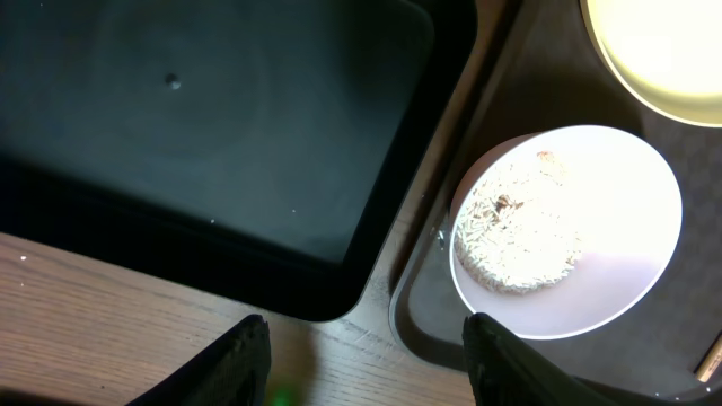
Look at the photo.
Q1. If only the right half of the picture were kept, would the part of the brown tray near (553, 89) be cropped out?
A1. no

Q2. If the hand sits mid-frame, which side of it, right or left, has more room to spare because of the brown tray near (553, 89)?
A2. left

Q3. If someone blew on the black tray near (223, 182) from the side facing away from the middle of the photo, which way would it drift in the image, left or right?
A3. right

